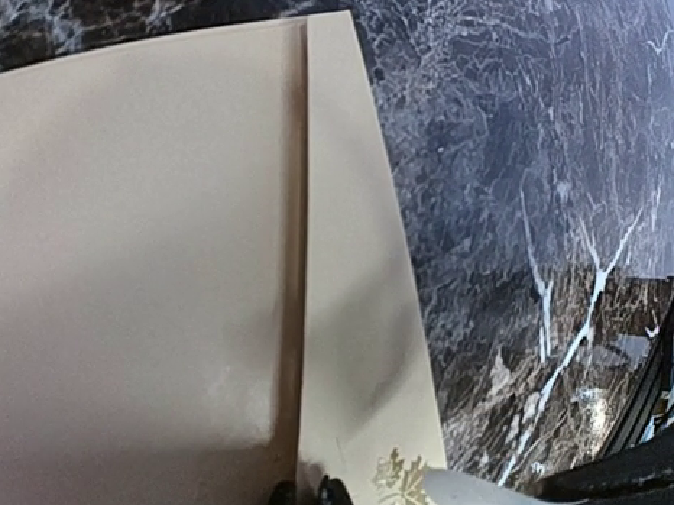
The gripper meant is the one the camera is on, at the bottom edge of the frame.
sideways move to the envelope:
2.8 cm left.
